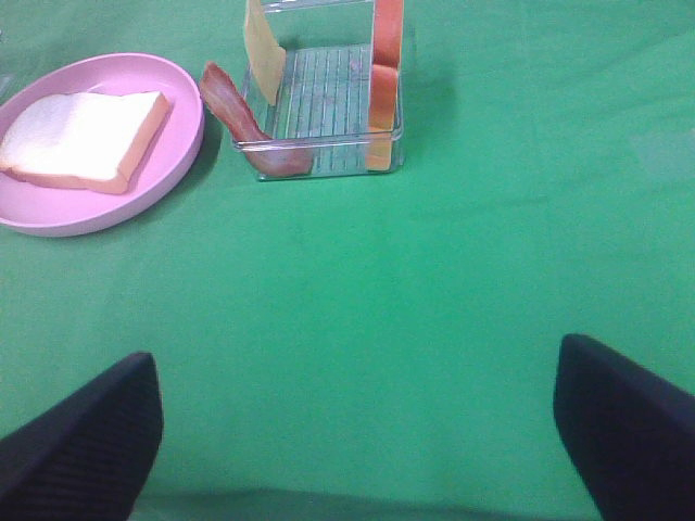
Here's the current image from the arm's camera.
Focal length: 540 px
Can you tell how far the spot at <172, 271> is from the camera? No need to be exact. ~402mm
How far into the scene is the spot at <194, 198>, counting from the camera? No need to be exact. ~440mm
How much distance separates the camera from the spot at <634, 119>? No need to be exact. ~426mm
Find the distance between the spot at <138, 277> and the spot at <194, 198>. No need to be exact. ~78mm
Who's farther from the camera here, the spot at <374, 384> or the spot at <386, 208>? The spot at <386, 208>
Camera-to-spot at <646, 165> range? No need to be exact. ~400mm
